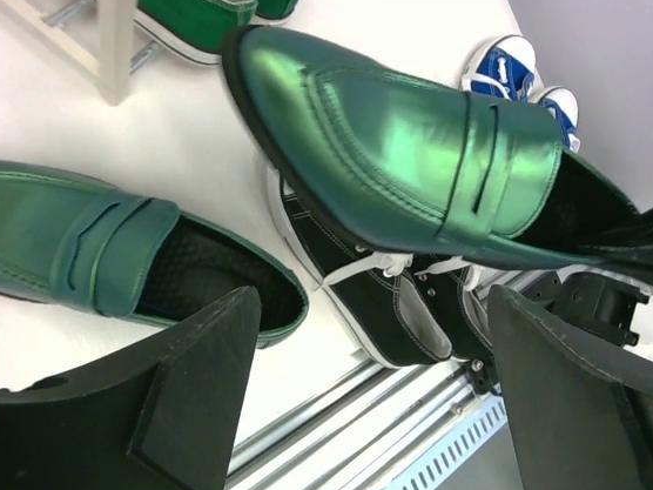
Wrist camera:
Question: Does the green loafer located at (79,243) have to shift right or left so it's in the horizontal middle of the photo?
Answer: right

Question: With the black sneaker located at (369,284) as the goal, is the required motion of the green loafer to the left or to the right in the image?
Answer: right

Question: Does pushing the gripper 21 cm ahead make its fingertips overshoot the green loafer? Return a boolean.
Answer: true

